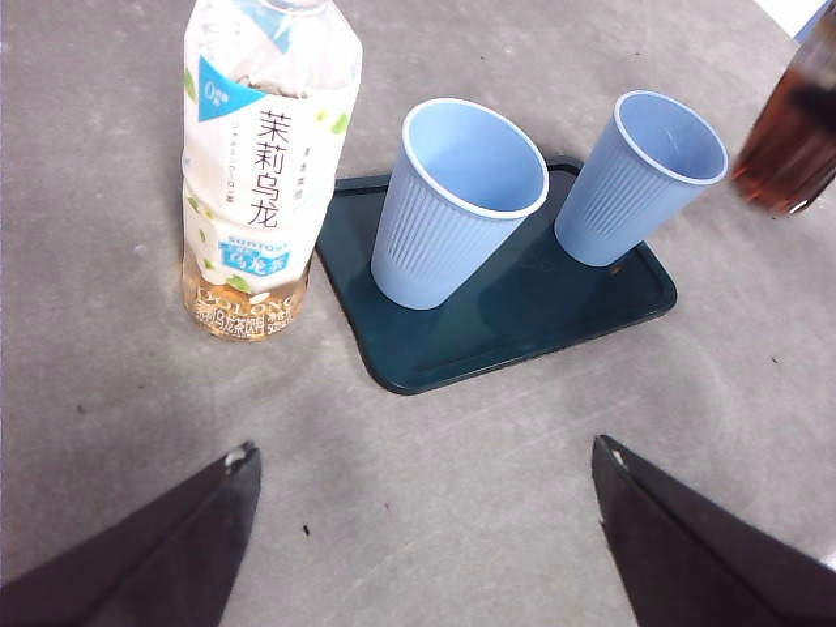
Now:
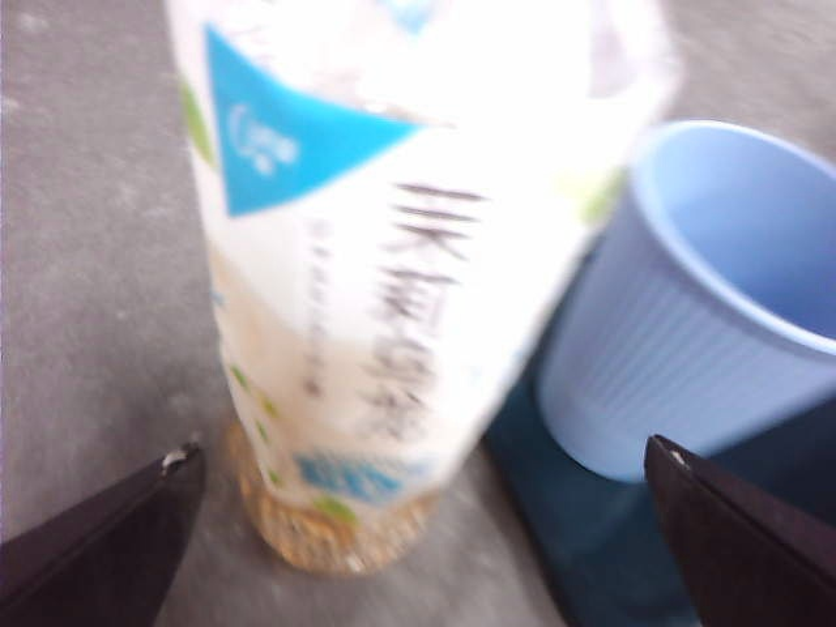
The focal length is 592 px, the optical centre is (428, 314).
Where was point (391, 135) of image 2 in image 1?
[257, 95]
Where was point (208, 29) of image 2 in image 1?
[200, 56]
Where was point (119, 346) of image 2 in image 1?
[99, 214]
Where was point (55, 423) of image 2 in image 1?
[63, 254]
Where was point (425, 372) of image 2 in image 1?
[274, 190]
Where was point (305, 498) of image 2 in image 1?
[223, 275]
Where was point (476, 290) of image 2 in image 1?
[292, 154]
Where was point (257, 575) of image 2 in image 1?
[193, 340]
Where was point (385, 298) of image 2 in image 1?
[257, 154]
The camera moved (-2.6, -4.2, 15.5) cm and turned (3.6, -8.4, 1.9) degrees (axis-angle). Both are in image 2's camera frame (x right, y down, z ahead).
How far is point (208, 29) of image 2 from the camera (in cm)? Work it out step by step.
Match in image 1: (200, 56)
Lens distortion: small
Without the rotation = (200, 56) rotated by (-3.6, 8.4, -1.9) degrees = (292, 115)
Disparity in y = 115 - 29 = 86 px
Pixels from centre = 115 - 314 = -199 px
Depth = (focal length × move down - pixels from centre × move ahead) / disparity = (592 × (-4.2) - (-199) × 15.5) / 86 = (-2486.4 - (-3084.5)) / 86 = 598.1 / 86 = 7.0 cm
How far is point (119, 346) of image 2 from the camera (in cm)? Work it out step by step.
Match in image 1: (99, 214)
Lens distortion: small
Without the rotation = (99, 214) rotated by (-3.6, 8.4, -1.9) degrees = (205, 266)
Disparity in x = 205 - 119 = 86 px
Pixels from centre = 205 - 428 = -223 px
Depth = (focal length × move right - pixels from centre × move ahead) / disparity = (592 × (-2.6) - (-223) × 15.5) / 86 = (-1539.2 - (-3456.5)) / 86 = 1917.3 / 86 = 22.3 cm
